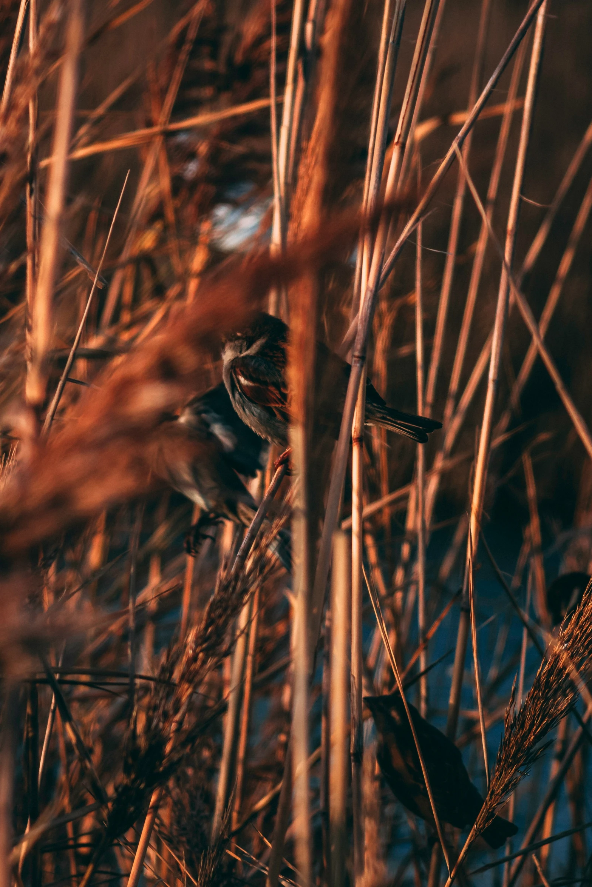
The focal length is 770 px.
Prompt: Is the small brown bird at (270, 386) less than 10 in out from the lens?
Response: nope

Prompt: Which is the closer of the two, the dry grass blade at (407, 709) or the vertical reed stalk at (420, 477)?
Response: the dry grass blade

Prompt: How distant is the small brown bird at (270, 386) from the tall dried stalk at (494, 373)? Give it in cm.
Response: 14.3 cm

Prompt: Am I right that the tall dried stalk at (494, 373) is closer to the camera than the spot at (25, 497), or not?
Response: nope

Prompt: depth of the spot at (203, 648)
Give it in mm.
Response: 321 mm

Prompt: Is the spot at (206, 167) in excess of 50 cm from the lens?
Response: yep

